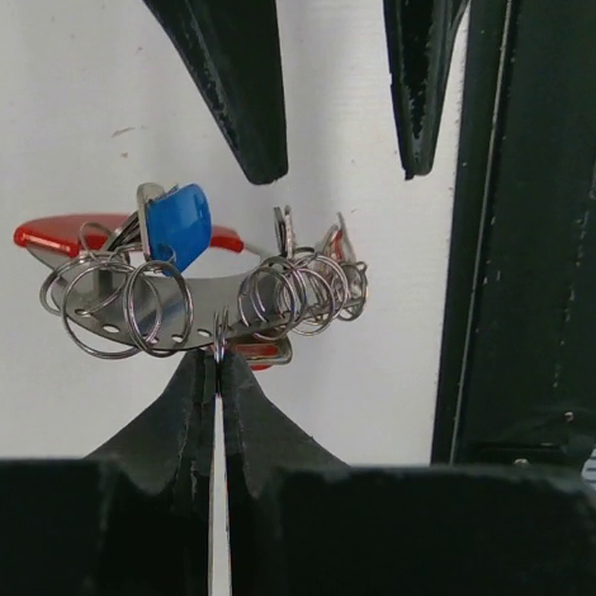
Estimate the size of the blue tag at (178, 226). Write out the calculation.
Real span ≈ 2.5 cm
Edge pixels: (173, 191), (185, 268)
Span in pixels = √((185 - 173)² + (268 - 191)²) = 78 px
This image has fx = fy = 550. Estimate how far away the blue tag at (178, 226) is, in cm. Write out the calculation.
Depth = focal length · real span / span in pixels = 550 · 2.5 / 78 = 17.6 cm
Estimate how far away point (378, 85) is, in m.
0.363
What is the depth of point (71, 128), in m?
0.395
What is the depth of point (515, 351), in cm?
41.8
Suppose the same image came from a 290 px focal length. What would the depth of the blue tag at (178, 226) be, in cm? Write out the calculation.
Depth = focal length · real span / span in pixels = 290 · 2.5 / 78 = 9.3 cm
